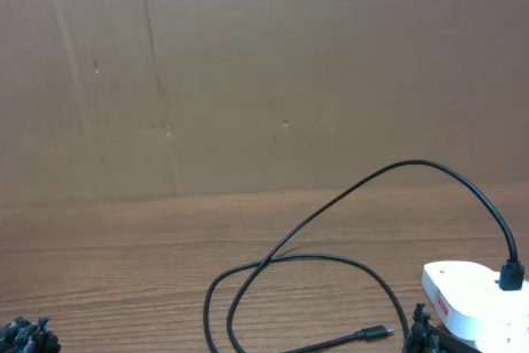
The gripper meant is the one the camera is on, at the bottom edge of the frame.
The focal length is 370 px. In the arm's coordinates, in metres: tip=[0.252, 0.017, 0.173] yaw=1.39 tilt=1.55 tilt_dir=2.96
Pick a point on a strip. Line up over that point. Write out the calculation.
Strip: pixel (487, 299)
Going straight down, the gripper lands: below the picture
Gap right in the picture ≈ 0.183 m
Gap up in the picture ≈ 0.147 m
Picture right, in the arm's axes = (cos(yaw), sin(yaw)) = (cos(1.39), sin(1.39)) = (0.180, 0.984)
Picture up, in the arm's axes = (-sin(yaw), cos(yaw)) = (-0.984, 0.180)
Move = gap right × picture right + gap up × picture up = 0.183 × (0.180, 0.984) + 0.147 × (-0.984, 0.180) = (-0.112, 0.207) m
Goal = tip + move = (0.252, 0.017) + (-0.112, 0.207) = (0.140, 0.224) m
Length of the move = √((-0.112)² + 0.207²) = 0.235 m
Already lined up (within 0.02 m)? 0.235 ≥ 0.02, so no
